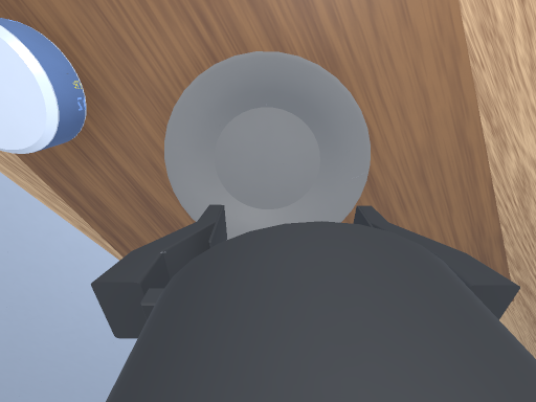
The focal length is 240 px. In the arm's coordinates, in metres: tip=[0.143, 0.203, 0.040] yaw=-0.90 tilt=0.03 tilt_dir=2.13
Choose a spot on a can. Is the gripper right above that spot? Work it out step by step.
Can: at (36, 92)
Going straight down, the gripper lands at: (285, 165)
Gap right in the image: about -0.161 m
Gap up in the image: about 0.056 m
Image right, in the arm's axes = (cos(yaw), sin(yaw)) = (cos(-0.90), sin(-0.90)) = (0.622, -0.783)
Image up, in the arm's axes = (-sin(yaw), cos(yaw)) = (0.783, 0.622)
Move = gap right * image right + gap up * image up = -0.161 * (0.622, -0.783) + 0.056 * (0.783, 0.622) = (-0.056, 0.161) m
Target = tip + move = (0.143, 0.203) + (-0.056, 0.161) = (0.087, 0.364) m
Distance to move = sqrt((-0.056)^2 + 0.161^2) = 0.170 m
Lined up (within 0.02 m)? 0.170 >= 0.02, so no
